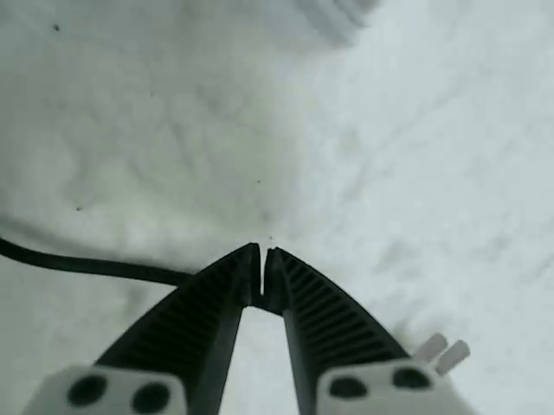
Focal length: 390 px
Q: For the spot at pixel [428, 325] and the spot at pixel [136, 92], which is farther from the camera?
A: spot at pixel [428, 325]
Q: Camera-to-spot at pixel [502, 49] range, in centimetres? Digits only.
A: 10.9
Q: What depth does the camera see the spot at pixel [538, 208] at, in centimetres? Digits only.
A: 12.5
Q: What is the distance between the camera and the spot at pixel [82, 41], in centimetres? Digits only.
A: 10.6
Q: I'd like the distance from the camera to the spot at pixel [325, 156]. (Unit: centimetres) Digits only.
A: 11.8
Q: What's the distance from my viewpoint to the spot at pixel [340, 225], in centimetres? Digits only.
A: 12.5
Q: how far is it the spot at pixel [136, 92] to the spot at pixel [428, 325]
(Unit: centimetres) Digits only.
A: 12.2
